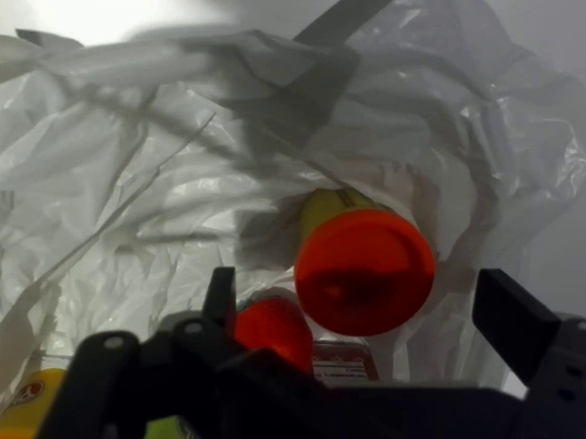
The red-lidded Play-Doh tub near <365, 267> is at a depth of 16.5 cm.
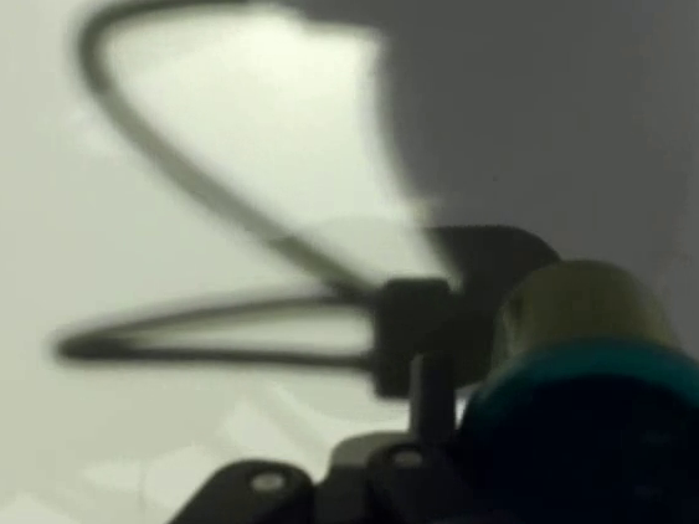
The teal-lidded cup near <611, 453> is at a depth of 14.9 cm.
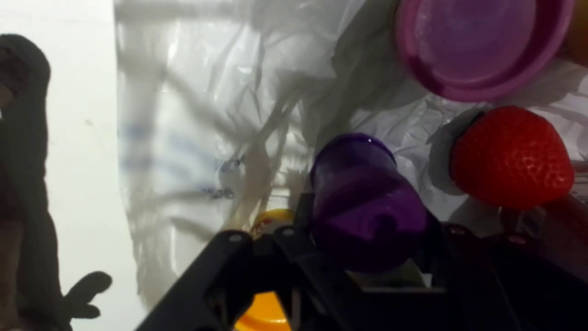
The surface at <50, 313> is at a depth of 24.8 cm.
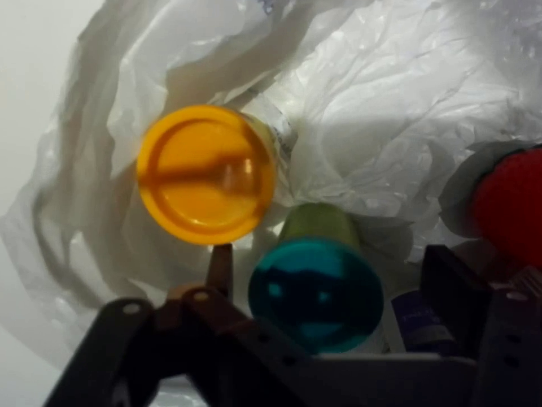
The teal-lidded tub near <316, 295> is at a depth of 15.3 cm.
